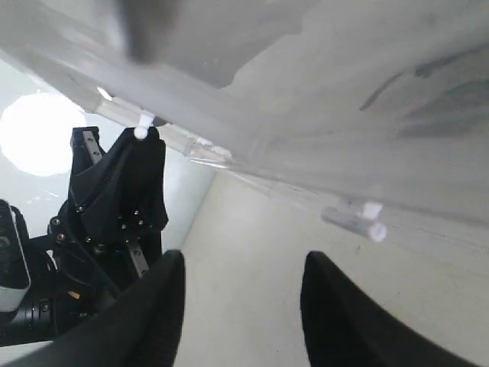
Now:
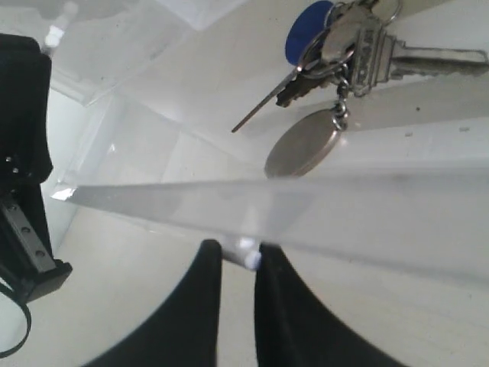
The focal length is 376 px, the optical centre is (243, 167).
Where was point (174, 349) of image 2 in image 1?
on the gripper
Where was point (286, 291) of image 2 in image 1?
on the gripper
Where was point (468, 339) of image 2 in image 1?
out of view
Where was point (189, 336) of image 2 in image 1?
on the gripper
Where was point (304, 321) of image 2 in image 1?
on the gripper
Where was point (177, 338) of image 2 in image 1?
on the gripper
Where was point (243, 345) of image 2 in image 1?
out of view
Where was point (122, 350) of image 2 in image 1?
on the gripper
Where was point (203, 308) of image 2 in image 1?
on the gripper
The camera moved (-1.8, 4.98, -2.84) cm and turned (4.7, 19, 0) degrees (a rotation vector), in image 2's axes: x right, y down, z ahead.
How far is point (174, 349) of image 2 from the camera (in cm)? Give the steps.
Same point in image 1: it moves with the camera, so can't triangulate
Estimated depth ≈ 6.3 cm
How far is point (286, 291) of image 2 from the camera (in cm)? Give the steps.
Same point in image 1: it moves with the camera, so can't triangulate
Estimated depth ≈ 8.7 cm
